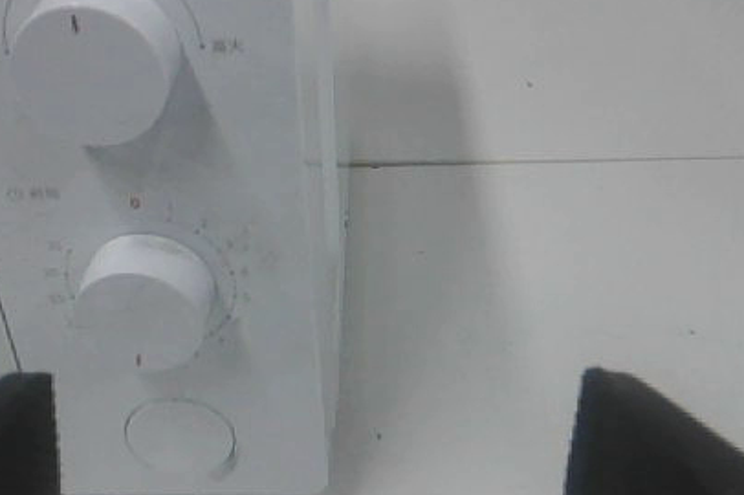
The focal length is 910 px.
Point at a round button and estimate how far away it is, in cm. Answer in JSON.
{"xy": [178, 435], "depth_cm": 29.9}
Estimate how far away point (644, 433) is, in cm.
9.8
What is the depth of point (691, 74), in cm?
62.8
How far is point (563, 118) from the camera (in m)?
0.58
